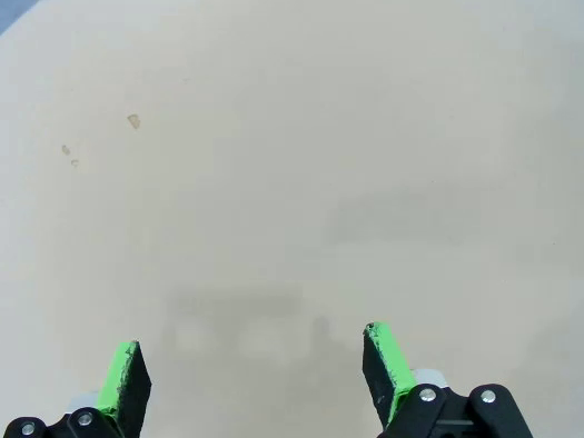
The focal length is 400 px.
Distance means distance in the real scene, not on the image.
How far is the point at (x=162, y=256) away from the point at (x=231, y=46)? 157 mm.
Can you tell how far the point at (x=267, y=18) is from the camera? 275 mm.
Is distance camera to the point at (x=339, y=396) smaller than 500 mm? Yep.
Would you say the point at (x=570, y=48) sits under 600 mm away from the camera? Yep.
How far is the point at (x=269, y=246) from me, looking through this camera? 250 mm.
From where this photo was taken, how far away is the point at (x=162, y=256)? 252 mm.
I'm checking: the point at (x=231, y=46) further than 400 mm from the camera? Nope.
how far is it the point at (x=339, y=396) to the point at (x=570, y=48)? 329 mm.
